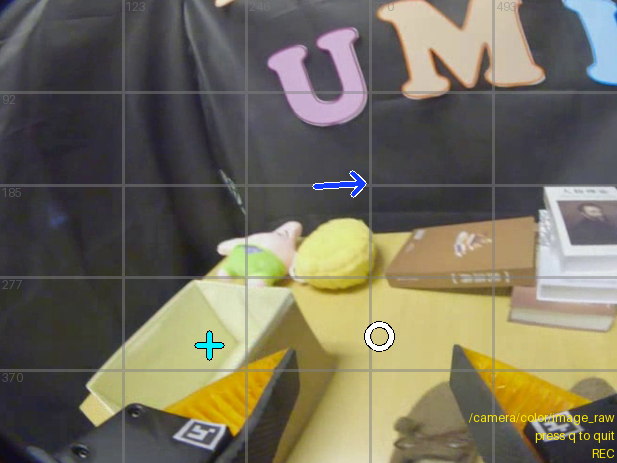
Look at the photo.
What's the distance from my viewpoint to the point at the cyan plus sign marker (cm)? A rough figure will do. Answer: 47 centimeters
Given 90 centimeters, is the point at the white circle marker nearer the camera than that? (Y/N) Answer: Y
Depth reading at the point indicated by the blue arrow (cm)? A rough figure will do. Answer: 90 centimeters
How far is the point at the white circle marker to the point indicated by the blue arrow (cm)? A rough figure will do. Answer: 58 centimeters
